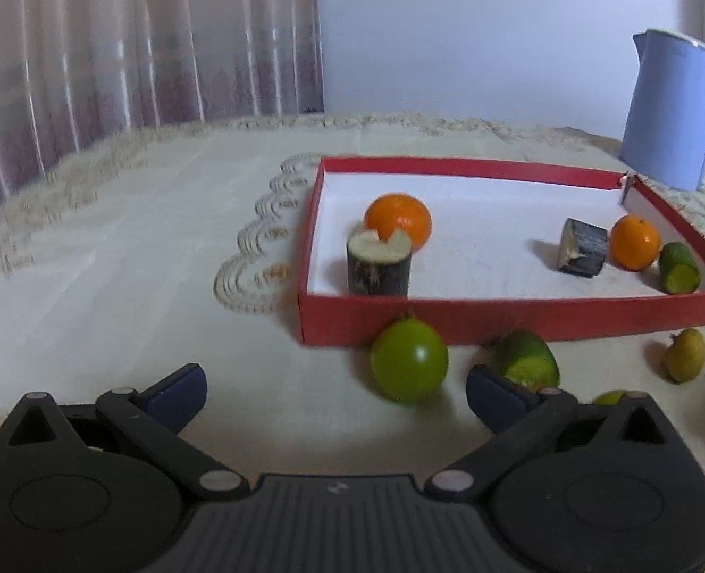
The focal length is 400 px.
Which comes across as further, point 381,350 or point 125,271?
point 125,271

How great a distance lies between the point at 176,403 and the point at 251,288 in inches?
4.89

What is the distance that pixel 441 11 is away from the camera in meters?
0.917

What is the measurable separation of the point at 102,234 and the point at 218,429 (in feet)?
0.761

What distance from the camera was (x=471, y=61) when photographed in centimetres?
96.7

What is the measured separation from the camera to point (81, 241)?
27.8cm

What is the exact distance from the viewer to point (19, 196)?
378 mm

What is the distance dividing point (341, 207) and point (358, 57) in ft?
3.370

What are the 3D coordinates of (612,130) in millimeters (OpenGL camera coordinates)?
(756, 438, -899)

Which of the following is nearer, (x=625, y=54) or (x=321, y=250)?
(x=321, y=250)

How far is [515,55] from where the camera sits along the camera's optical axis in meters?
0.904

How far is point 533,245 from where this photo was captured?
0.884ft

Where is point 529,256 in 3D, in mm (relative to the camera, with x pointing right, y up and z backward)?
(123, 20, -257)

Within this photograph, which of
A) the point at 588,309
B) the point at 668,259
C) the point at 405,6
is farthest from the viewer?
the point at 405,6

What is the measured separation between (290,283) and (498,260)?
0.136m

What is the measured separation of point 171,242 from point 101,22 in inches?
26.67

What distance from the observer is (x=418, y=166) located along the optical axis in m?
0.319

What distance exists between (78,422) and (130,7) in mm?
911

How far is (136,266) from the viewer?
0.815 ft

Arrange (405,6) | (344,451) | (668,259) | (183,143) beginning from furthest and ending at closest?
(405,6), (183,143), (668,259), (344,451)

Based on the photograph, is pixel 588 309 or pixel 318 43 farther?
pixel 318 43

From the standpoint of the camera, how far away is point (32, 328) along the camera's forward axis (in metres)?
0.193

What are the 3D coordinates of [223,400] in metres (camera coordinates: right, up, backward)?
(-0.057, -0.051, -0.165)
